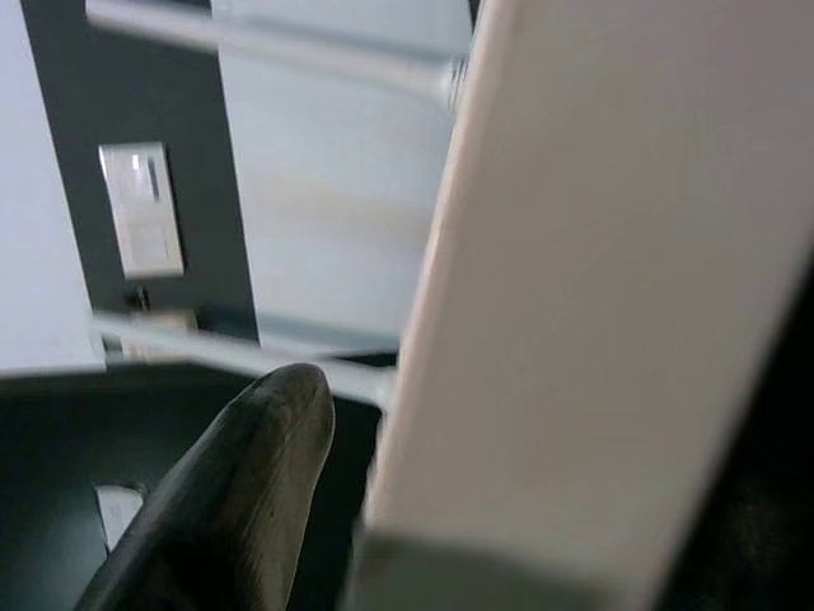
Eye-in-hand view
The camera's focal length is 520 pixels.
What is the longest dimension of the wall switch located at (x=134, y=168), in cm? roughly 16.6 cm
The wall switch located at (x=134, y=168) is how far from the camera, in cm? roughly 63.0 cm
